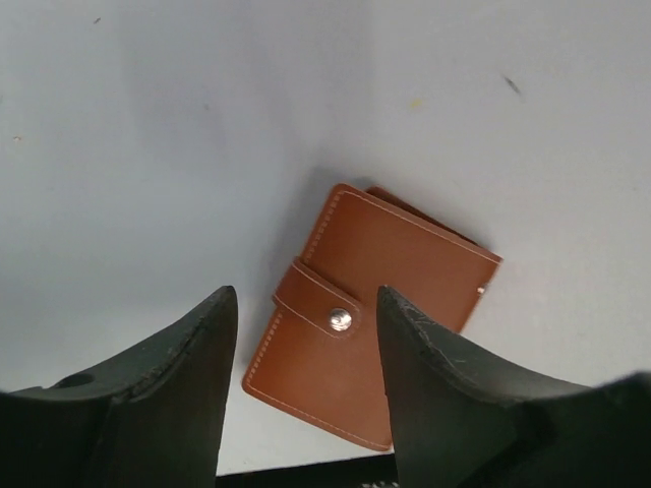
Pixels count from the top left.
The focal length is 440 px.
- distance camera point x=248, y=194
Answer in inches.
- 7.6 inches
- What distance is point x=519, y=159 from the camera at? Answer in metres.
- 0.198 metres
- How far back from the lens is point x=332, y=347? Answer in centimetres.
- 19.2 centimetres
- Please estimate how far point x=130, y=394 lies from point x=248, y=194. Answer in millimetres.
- 138 millimetres
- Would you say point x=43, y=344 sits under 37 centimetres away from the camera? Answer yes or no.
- yes
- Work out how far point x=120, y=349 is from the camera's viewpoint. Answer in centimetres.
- 20.1 centimetres
